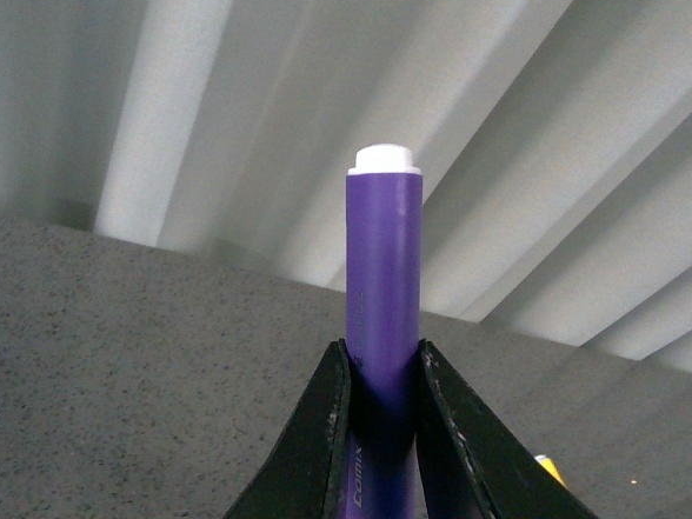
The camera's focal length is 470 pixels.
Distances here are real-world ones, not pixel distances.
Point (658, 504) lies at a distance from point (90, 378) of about 509 mm.
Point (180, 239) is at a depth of 374 mm.
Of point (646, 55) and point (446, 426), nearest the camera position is point (446, 426).
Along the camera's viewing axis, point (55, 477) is 221 mm out.
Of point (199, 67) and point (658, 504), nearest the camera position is point (199, 67).
